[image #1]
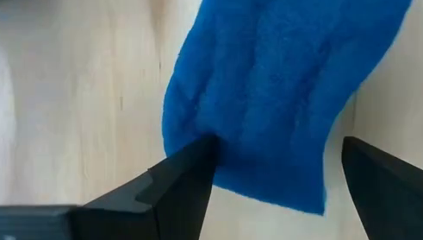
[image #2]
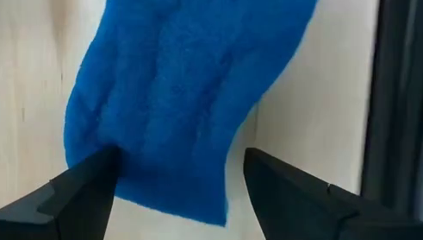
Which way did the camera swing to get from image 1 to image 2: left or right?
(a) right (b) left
(a) right
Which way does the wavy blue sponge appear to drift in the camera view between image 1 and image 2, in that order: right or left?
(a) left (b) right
(a) left
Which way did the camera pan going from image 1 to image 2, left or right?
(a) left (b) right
(b) right
